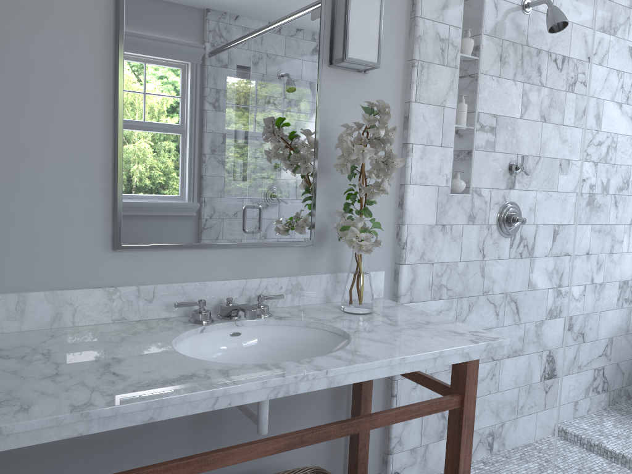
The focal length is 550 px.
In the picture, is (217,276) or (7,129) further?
(217,276)

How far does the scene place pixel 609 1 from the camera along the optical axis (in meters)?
5.24

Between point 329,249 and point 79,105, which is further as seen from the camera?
point 329,249

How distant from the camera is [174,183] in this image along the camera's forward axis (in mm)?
1700

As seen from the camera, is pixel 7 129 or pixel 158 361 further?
pixel 7 129

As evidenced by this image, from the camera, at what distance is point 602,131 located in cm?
492

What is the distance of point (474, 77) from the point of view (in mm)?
5332

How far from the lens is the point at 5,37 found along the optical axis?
1.44m

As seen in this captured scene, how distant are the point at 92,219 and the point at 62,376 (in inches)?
21.5

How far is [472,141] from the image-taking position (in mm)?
5107

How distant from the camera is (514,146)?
495 centimetres

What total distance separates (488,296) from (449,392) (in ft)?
9.64

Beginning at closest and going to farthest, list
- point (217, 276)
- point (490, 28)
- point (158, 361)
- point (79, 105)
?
1. point (158, 361)
2. point (79, 105)
3. point (217, 276)
4. point (490, 28)

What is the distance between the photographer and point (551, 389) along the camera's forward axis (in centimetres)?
424

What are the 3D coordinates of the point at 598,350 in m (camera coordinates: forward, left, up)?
(4.38, -2.26, -0.91)

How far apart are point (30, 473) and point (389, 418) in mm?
1055

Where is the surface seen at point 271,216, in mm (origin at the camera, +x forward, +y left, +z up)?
(1893, 153, 69)

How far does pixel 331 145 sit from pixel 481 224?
307 centimetres

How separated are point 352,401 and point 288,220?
2.55 ft

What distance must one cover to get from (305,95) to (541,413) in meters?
3.43

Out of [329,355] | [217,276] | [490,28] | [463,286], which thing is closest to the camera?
[329,355]

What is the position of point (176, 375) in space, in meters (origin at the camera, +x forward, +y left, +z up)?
(1.25, 0.32, -0.32)

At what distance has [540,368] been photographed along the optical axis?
4.27 m
